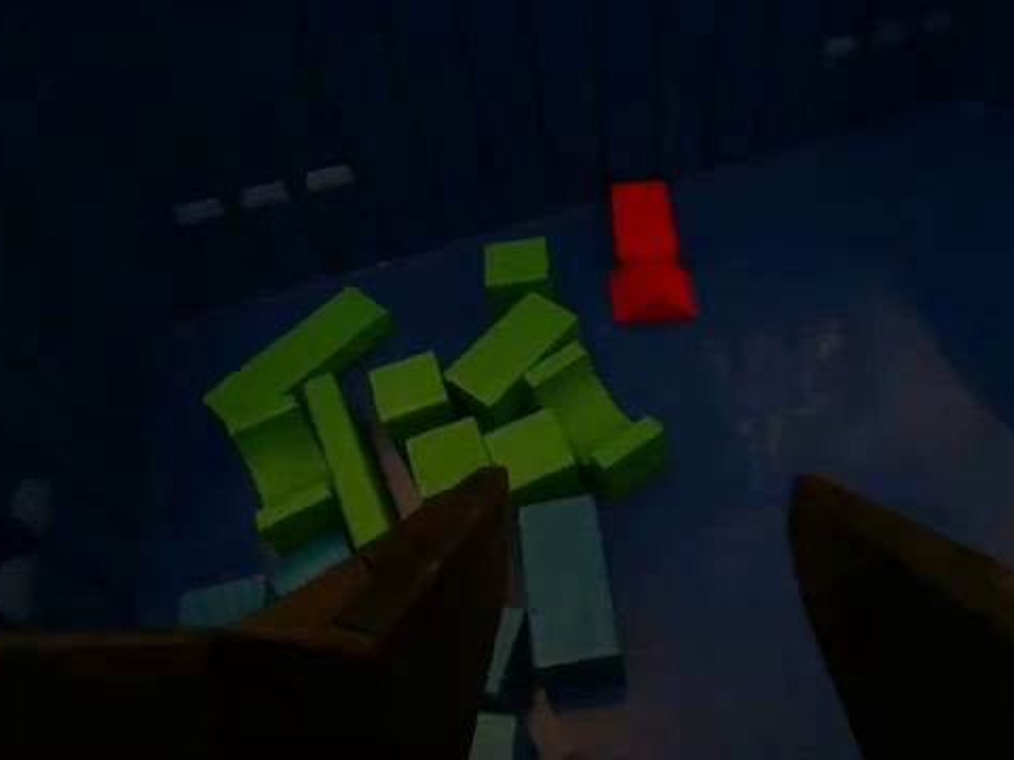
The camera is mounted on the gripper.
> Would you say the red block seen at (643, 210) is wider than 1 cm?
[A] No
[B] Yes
B
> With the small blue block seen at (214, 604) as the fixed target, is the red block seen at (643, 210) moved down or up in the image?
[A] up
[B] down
B
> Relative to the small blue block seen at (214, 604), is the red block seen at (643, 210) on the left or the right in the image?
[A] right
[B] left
A
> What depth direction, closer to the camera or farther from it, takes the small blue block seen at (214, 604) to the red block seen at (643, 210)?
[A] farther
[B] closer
A
